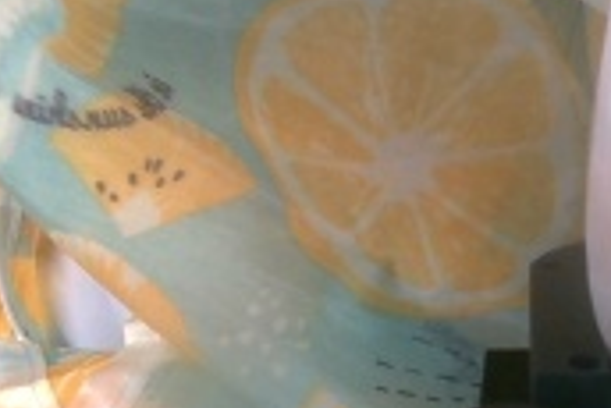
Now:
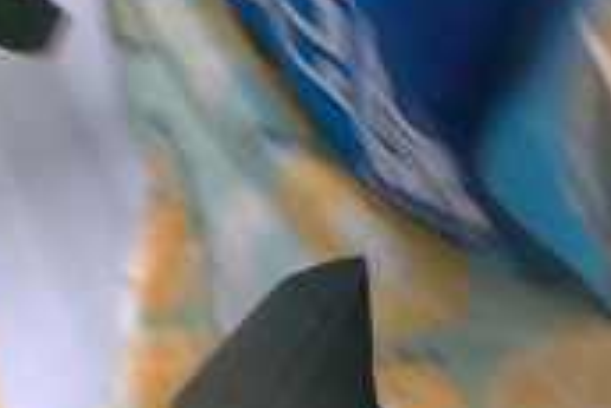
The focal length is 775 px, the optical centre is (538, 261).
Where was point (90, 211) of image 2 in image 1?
out of view
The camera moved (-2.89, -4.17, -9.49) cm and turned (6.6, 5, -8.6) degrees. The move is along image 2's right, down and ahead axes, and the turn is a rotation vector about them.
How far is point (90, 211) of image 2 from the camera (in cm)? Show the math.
Match in image 1: out of view, so can't triangulate
Depth ≈ 31.5 cm
